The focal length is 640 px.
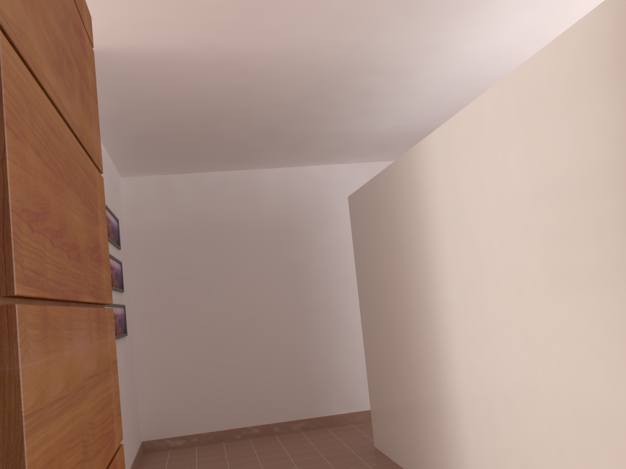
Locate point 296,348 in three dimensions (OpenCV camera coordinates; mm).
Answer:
(-154, 1078, 6051)

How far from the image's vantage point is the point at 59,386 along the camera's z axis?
0.95 metres

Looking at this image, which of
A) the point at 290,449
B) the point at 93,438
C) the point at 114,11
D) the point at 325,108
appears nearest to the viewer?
the point at 93,438

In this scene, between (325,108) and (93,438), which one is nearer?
(93,438)

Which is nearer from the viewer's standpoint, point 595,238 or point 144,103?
point 595,238

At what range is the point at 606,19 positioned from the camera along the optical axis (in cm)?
194

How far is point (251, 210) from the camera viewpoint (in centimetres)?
613

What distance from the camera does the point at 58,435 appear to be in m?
0.91

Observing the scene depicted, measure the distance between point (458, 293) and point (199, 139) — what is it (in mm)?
2556

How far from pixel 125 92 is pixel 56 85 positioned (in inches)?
108

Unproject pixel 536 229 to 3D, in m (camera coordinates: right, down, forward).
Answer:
(0.84, -0.02, 2.42)

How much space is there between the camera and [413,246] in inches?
149

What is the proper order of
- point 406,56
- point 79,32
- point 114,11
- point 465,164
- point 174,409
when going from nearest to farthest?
1. point 79,32
2. point 114,11
3. point 465,164
4. point 406,56
5. point 174,409

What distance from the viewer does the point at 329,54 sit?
3477mm

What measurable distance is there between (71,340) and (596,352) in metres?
1.71

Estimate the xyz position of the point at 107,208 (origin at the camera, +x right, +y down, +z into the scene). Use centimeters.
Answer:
(-147, -18, 460)

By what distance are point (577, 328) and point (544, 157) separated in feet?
2.04

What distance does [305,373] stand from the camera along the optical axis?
6038 millimetres

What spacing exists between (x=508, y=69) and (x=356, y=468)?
285 cm

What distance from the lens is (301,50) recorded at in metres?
3.38

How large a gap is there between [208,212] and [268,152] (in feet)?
3.06

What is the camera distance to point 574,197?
7.11ft

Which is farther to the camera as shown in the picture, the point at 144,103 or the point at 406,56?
the point at 144,103
